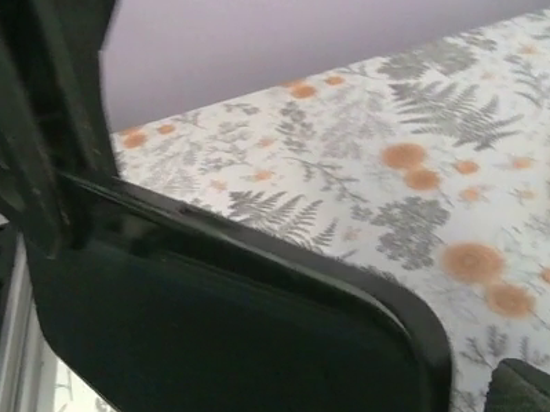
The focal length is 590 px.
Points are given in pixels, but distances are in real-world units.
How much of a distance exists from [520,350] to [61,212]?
0.326m

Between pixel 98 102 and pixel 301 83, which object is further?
pixel 301 83

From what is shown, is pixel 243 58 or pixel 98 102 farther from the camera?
pixel 243 58

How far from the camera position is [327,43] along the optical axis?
2.494ft

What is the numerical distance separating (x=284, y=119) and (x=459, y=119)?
0.582ft

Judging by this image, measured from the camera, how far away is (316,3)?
0.728m

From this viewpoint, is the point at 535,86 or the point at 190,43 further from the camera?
the point at 190,43

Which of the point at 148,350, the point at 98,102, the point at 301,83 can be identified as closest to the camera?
the point at 148,350

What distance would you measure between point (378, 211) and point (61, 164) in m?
0.383

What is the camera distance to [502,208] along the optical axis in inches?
19.30

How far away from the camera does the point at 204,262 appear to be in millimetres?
116

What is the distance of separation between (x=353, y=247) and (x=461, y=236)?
3.17 inches

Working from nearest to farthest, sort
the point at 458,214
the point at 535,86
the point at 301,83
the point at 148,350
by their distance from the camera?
the point at 148,350
the point at 458,214
the point at 535,86
the point at 301,83

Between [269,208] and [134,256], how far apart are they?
15.99 inches

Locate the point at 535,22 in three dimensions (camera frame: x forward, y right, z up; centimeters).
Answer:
(72.1, 29.8, 21.3)

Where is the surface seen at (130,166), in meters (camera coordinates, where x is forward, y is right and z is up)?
(0.639, -0.161, 0.044)

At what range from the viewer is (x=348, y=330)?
0.309 feet

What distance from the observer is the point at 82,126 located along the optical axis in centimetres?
16.0

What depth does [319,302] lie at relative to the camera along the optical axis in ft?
0.319

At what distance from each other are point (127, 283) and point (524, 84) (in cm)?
57.8

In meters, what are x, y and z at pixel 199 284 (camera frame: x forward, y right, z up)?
(0.119, -0.016, -0.016)

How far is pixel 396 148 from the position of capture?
1.890 feet

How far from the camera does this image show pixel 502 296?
424 mm
